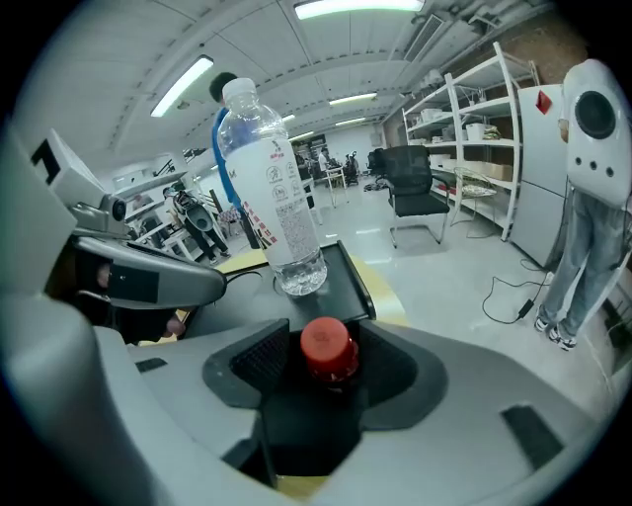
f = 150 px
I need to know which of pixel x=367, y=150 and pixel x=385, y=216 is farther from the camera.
Pixel x=367, y=150

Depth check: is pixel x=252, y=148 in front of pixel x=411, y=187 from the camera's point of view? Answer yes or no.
Yes

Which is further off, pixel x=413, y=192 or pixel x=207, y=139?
Pixel x=207, y=139

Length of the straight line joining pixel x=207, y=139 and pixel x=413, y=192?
4.95 m

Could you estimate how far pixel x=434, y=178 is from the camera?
1.17 m

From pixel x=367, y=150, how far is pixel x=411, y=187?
4.57 m

